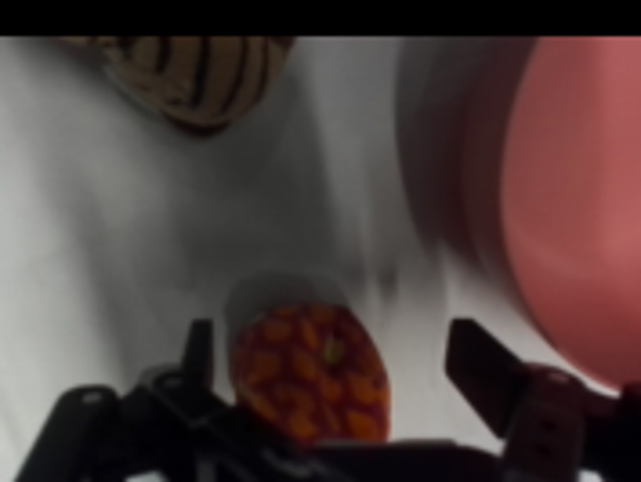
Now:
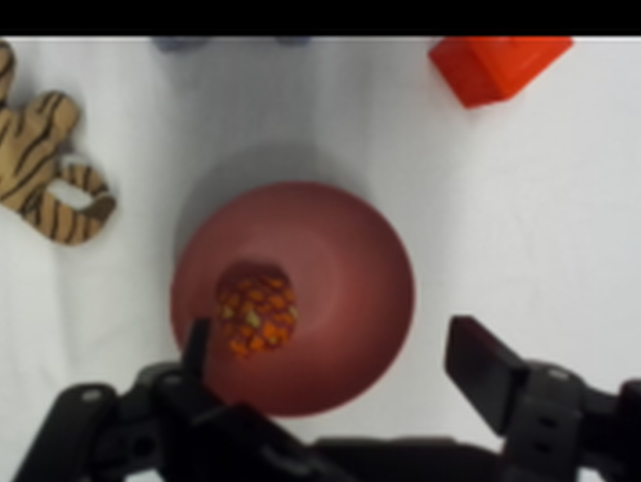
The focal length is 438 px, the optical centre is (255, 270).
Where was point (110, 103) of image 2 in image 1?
out of view
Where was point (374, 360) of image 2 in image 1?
out of view
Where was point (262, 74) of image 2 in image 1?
out of view
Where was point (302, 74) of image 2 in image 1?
out of view
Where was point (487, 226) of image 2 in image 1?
out of view
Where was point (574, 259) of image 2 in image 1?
out of view
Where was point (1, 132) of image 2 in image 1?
out of view
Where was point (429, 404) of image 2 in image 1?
out of view
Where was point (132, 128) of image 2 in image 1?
out of view
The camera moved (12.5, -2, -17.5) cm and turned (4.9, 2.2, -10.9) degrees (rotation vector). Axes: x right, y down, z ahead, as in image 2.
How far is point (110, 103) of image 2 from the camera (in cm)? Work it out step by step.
Match in image 1: out of view, so can't triangulate
Depth ~ 33.0 cm
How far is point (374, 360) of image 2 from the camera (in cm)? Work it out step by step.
Match in image 1: out of view, so can't triangulate
Depth ~ 33.7 cm
